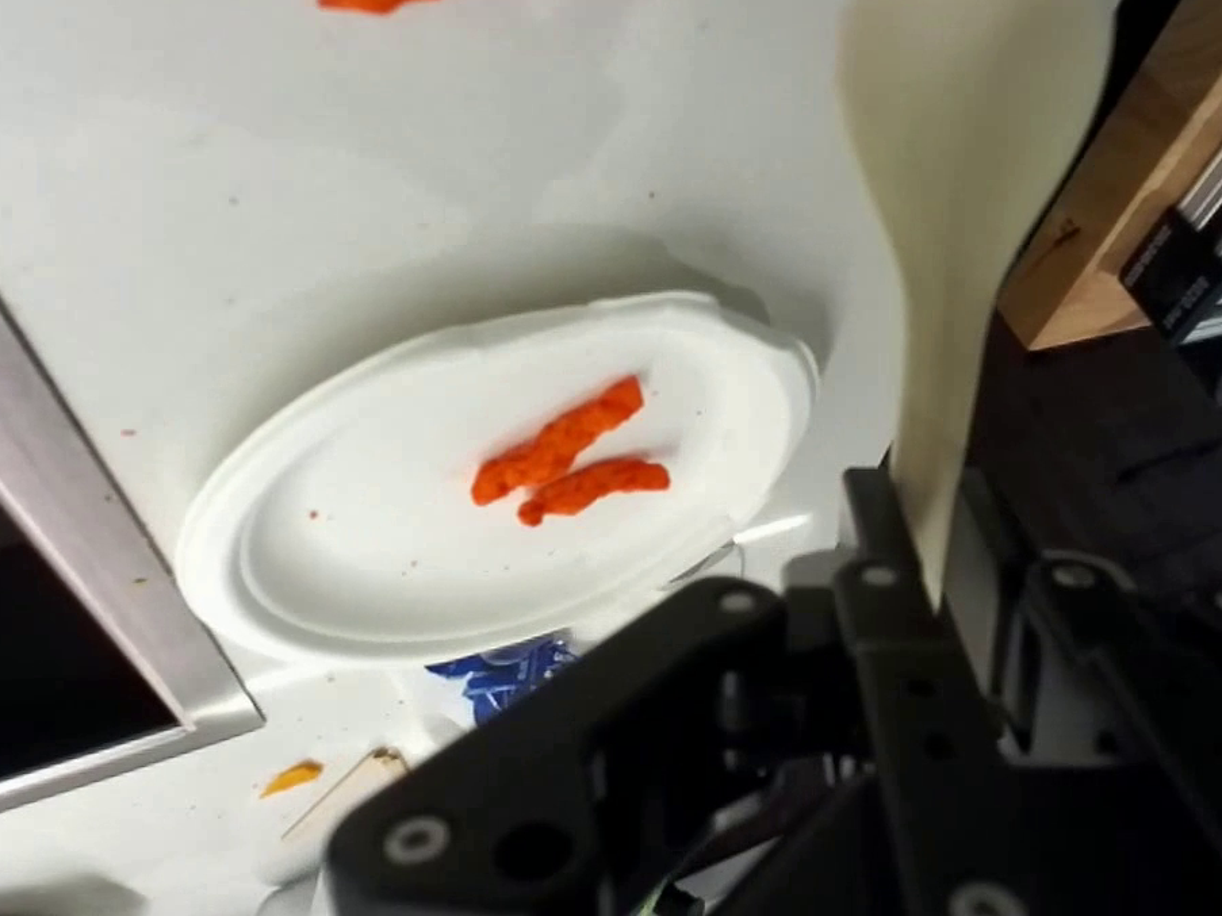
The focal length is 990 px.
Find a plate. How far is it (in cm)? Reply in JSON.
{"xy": [375, 578], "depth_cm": 25.3}
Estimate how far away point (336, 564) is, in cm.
24.0
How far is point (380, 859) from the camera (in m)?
0.081
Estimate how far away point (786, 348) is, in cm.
21.9
